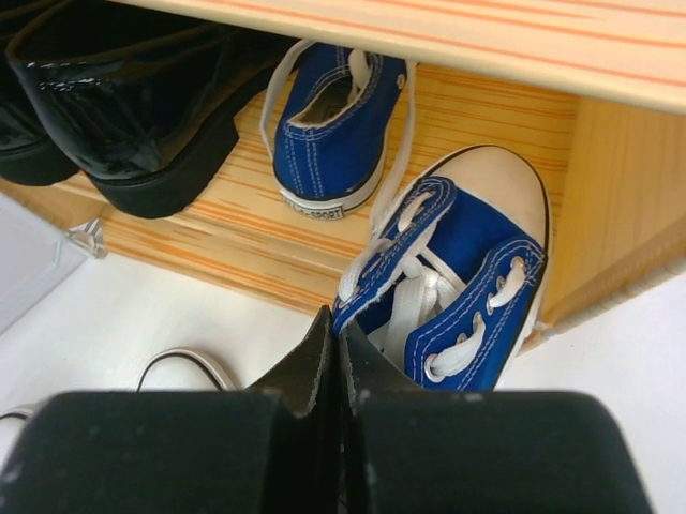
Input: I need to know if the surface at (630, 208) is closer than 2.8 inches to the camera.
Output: nope
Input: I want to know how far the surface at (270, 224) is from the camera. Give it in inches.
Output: 10.4
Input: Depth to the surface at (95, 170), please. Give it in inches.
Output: 9.1
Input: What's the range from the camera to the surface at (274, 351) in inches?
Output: 15.1
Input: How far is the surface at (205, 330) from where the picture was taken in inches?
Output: 15.6
